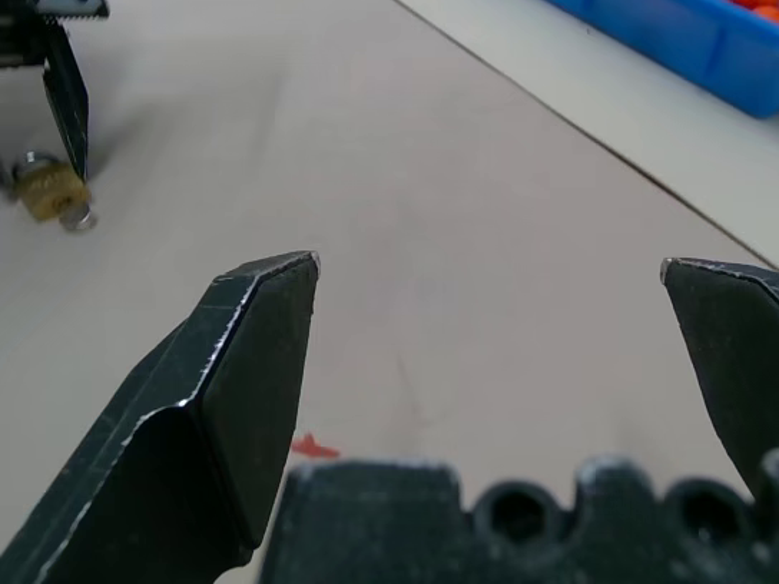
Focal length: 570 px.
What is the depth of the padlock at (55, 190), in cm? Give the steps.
Real size ≈ 2.3 cm
Edge pixels: (29, 212), (74, 175)
Apparent size = √((74 − 29)² + (212 − 175)²) = 58 px
Depth = focal length × real size / apparent size = 570 × 2.3 / 58 = 22.6 cm
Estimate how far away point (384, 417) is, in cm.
18.8
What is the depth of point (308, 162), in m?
0.280
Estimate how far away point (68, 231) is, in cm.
23.4
